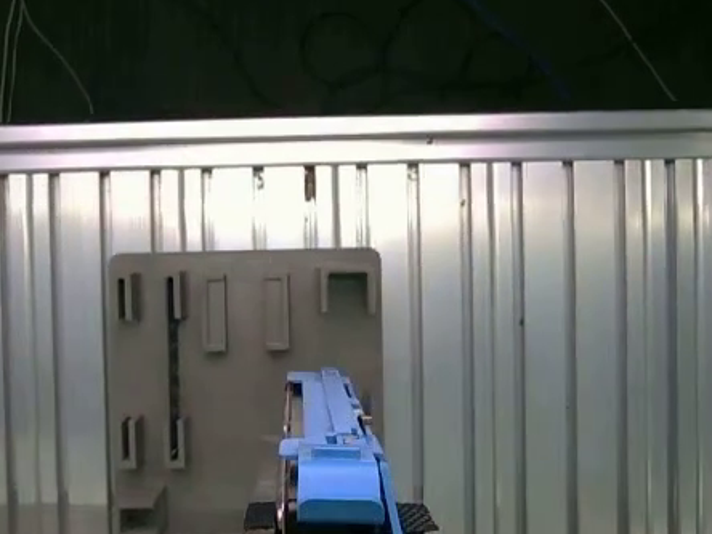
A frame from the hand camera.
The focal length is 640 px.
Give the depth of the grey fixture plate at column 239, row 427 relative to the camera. Roughly 478 mm.
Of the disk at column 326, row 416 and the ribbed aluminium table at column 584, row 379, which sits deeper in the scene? The ribbed aluminium table.
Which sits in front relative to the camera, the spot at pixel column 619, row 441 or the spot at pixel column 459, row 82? The spot at pixel column 619, row 441.
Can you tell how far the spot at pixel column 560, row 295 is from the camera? Roughly 511 mm.
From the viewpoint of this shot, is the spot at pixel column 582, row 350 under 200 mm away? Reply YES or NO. NO.
